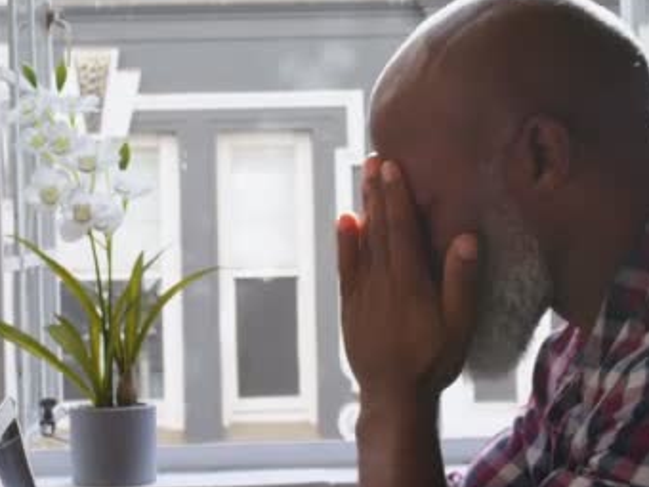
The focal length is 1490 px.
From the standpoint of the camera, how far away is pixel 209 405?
21.0 feet

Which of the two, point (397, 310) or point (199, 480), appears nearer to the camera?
point (397, 310)

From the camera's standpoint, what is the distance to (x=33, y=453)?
2490 millimetres

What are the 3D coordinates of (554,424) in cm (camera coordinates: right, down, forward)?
(18, 15, 121)

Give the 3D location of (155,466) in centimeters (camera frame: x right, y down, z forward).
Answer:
(-28, 37, 243)

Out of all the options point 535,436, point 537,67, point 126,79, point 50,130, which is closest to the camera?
point 537,67

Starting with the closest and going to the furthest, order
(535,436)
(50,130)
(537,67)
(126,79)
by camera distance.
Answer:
(537,67), (535,436), (50,130), (126,79)

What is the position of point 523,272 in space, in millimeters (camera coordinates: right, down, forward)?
(145, 21, 1094)

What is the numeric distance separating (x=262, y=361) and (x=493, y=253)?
234 inches

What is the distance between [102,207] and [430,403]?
1164mm

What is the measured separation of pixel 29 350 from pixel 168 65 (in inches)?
166

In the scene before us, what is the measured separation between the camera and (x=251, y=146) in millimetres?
6857

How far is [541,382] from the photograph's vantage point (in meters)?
1.30

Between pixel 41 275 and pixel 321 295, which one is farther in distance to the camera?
pixel 321 295

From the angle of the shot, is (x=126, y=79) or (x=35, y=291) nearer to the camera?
(x=35, y=291)

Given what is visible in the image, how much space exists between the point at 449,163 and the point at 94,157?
128 cm

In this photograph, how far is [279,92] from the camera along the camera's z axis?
6.65 meters

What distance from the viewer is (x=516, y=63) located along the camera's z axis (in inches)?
40.8

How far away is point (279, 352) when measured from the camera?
6962 mm

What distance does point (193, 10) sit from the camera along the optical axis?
6330mm

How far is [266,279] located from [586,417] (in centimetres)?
578

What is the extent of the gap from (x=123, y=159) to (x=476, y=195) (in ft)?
4.44

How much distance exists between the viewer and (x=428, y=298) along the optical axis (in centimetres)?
119
